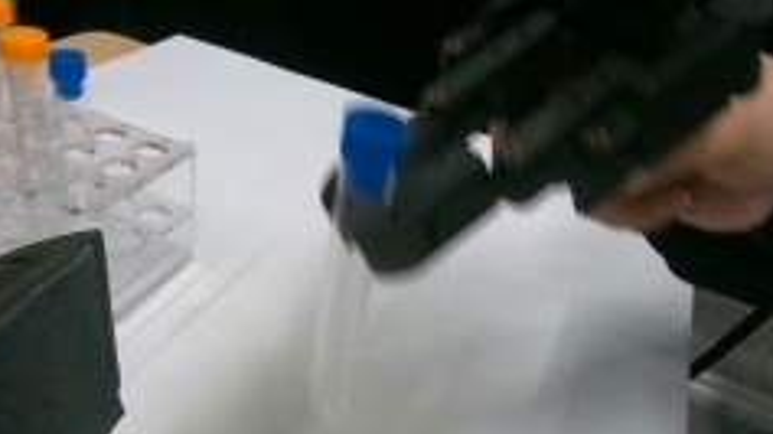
Camera stays still; the orange cap @ <21, 40> moves. Right or left to be horizontally centred?
A. left
B. right
Answer: B
To put the blue cap @ <373, 125> where the orange cap @ <21, 40> is, should it go right or left in the photo?
A. left
B. right
Answer: A
in the photo, does the blue cap @ <373, 125> have to go down or up to get to the orange cap @ <21, 40>?
A. down
B. up
Answer: B
would the blue cap @ <373, 125> travel farther from the camera or closer to it on its way to the orange cap @ <21, 40>?
A. closer
B. farther
Answer: B
So the gripper opens to 3.1 centimeters. Is the blue cap @ <373, 125> narrow enough for it?
A. Yes
B. No
Answer: A
